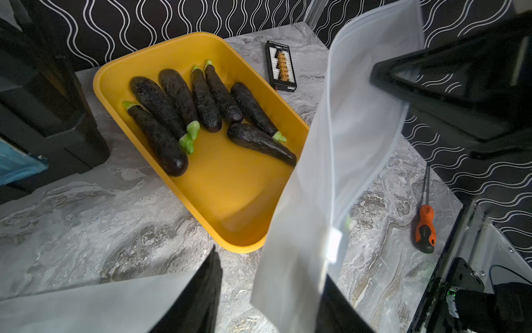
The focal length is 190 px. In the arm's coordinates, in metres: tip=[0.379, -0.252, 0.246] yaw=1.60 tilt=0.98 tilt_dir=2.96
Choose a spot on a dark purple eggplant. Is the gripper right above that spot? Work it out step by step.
Dark purple eggplant: pixel (248, 136)
Spot straight below the gripper: (260, 262)
Error right in the image ~ 0.030 m (measured parallel to the ground, though from here the point appears left of the landing spot)
Error up in the image ~ 0.190 m
Image right, in the arm's axes = (cos(yaw), sin(yaw)) = (cos(1.60), sin(1.60)) = (-0.029, 1.000)
Image up, in the arm's axes = (-sin(yaw), cos(yaw)) = (-1.000, -0.029)
Move = error right * image right + error up * image up = 0.030 * (-0.029, 1.000) + 0.190 * (-1.000, -0.029) = (-0.191, 0.024) m
New position = tip + move = (0.379, -0.252) + (-0.191, 0.024) = (0.188, -0.228) m
Length of the move = sqrt((-0.191)**2 + 0.024**2) = 0.193 m
Lined up (within 0.02 m)? 0.193 >= 0.02, so no
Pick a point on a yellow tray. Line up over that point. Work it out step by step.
Yellow tray: pixel (230, 186)
Spot straight below the gripper: (260, 262)
Error right in the image ~ 0.007 m (measured parallel to the ground, though from here the point appears left of the landing spot)
Error up in the image ~ 0.113 m
Image right, in the arm's axes = (cos(yaw), sin(yaw)) = (cos(1.60), sin(1.60)) = (-0.029, 1.000)
Image up, in the arm's axes = (-sin(yaw), cos(yaw)) = (-1.000, -0.029)
Move = error right * image right + error up * image up = 0.007 * (-0.029, 1.000) + 0.113 * (-1.000, -0.029) = (-0.113, 0.004) m
New position = tip + move = (0.379, -0.252) + (-0.113, 0.004) = (0.266, -0.248) m
Length of the move = sqrt((-0.113)**2 + 0.004**2) = 0.113 m
Lined up before moving (within 0.02 m)? 0.113 >= 0.02, so no
